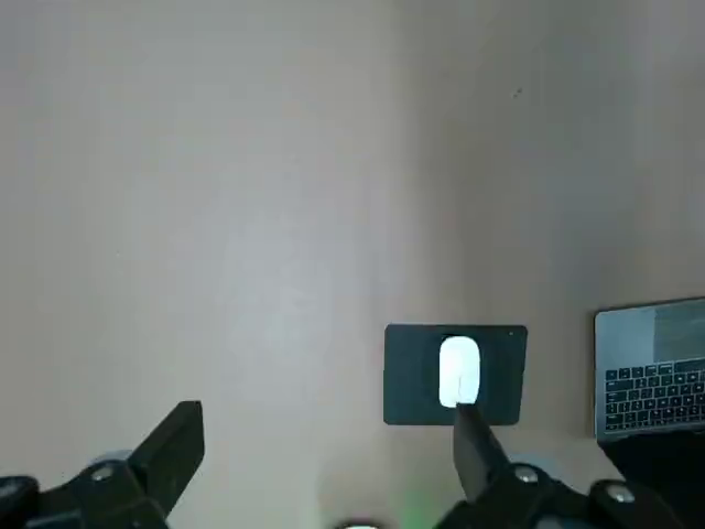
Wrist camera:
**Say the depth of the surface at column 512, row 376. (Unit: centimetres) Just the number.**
63.5

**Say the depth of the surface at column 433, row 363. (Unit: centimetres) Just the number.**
63.1

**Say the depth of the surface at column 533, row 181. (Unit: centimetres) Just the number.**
57.4

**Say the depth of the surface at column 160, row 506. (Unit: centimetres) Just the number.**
11.2

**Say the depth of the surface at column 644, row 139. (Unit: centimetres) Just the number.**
56.1

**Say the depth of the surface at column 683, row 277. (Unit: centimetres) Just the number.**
60.1

